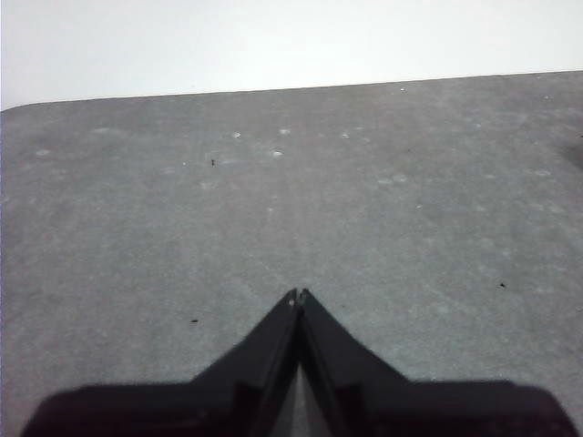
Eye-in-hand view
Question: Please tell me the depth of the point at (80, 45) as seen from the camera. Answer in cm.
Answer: ~65.7 cm

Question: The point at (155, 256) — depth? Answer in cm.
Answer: ~34.1 cm

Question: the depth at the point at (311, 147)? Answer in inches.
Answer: ~20.5 in

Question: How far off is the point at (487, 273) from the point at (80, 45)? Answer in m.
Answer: ~0.674 m

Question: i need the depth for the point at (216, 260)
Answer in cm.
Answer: ~33.5 cm

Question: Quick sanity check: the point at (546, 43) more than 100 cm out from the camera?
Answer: no

